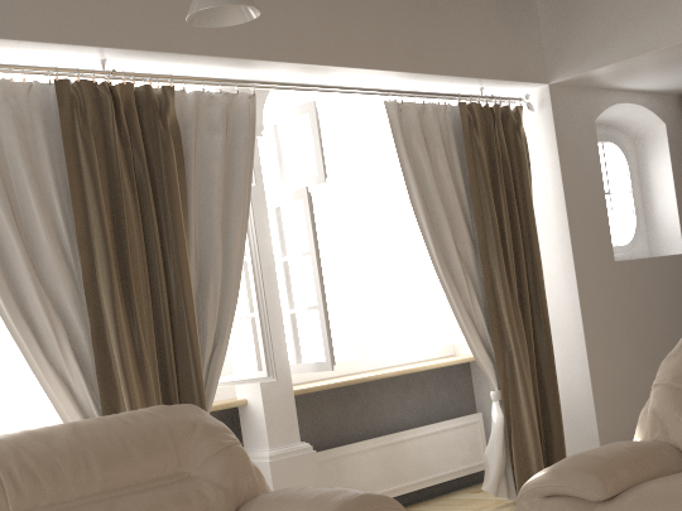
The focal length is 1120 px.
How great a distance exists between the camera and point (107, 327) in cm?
443

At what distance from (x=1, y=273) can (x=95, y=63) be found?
1004 mm

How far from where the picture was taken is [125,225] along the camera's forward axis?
4.53 metres

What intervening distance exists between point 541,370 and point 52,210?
2978mm

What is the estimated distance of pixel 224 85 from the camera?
508cm

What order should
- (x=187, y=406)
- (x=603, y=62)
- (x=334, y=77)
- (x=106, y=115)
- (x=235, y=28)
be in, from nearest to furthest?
(x=187, y=406)
(x=106, y=115)
(x=235, y=28)
(x=334, y=77)
(x=603, y=62)

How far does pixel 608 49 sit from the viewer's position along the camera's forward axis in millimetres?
6138

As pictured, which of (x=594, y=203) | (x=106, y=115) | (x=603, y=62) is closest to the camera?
(x=106, y=115)

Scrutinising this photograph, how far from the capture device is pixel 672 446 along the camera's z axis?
3.72 metres

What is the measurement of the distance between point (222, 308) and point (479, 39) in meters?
2.19

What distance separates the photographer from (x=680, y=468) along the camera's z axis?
361cm

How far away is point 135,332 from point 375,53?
1.93 metres

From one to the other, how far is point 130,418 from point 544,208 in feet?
11.1

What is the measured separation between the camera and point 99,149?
4.55 m

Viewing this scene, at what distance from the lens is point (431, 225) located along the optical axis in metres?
5.86

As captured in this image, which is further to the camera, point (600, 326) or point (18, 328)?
point (600, 326)

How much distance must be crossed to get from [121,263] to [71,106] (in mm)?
640

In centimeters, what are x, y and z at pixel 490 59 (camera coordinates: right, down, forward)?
(81, -106, 611)

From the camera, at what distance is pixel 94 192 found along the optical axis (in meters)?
4.45

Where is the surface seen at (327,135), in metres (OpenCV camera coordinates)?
(-0.07, -0.70, 6.62)

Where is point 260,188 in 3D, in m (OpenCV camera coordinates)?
(-0.39, -0.33, 5.61)
